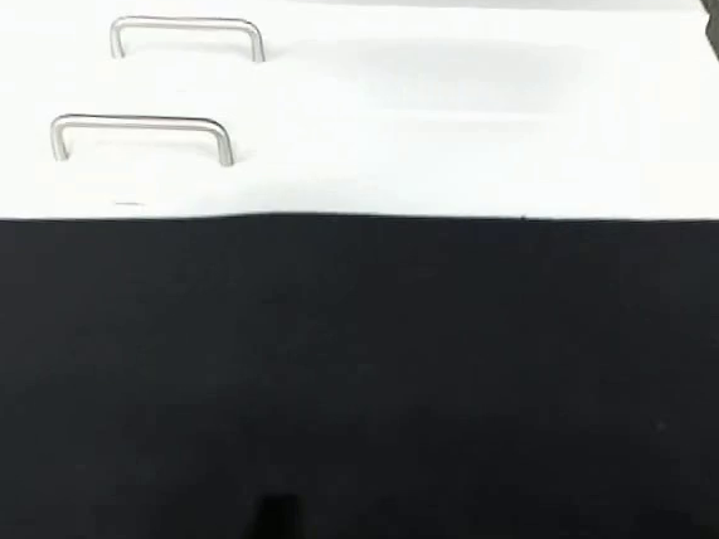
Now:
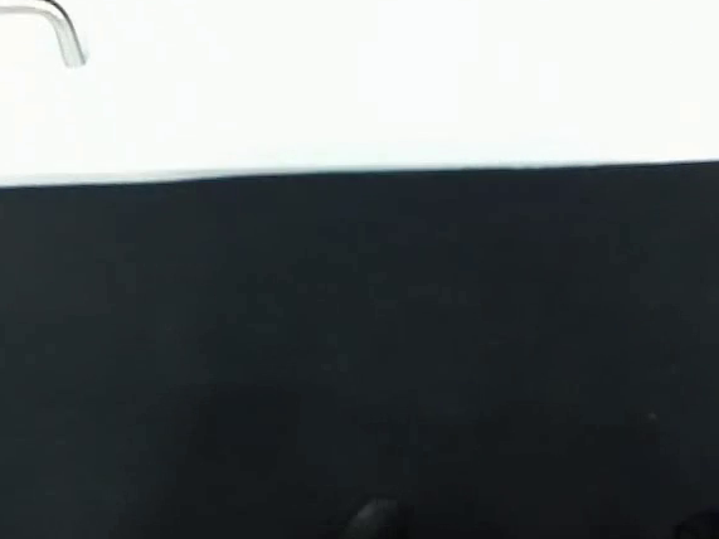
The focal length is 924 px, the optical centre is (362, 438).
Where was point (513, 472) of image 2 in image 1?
moved
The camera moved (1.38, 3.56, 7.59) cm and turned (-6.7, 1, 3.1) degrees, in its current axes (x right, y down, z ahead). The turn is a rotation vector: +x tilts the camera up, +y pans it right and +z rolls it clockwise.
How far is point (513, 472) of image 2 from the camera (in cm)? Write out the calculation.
Same point in image 1: it moved, so can't triangulate
Depth ≈ 15.5 cm
